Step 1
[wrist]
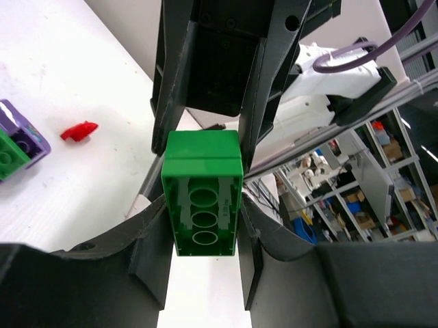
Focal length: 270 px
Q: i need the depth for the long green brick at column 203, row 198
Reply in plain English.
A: The long green brick at column 203, row 198 sits about 11.8 centimetres away.
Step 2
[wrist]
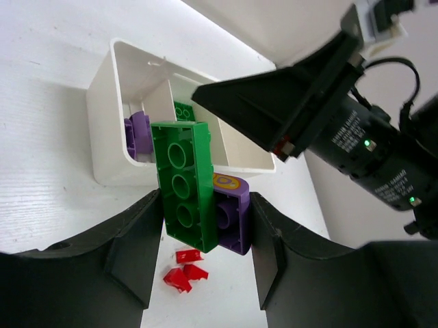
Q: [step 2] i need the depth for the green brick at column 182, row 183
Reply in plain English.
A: 13.6 centimetres from the camera.
